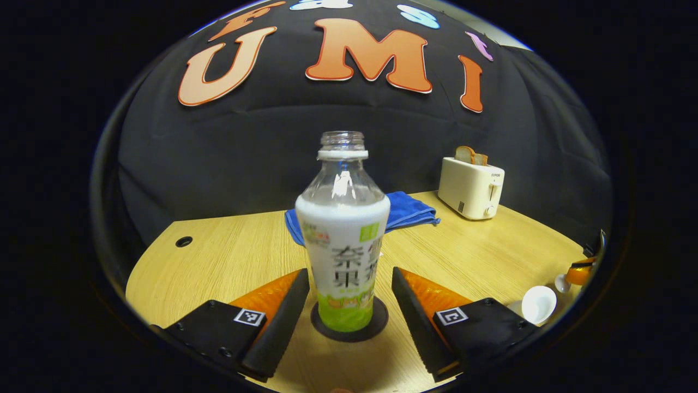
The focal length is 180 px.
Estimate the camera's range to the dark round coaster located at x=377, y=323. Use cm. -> 16.7 centimeters
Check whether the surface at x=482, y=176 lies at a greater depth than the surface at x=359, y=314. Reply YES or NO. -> YES
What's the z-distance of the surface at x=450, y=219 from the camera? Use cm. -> 44.5 centimeters
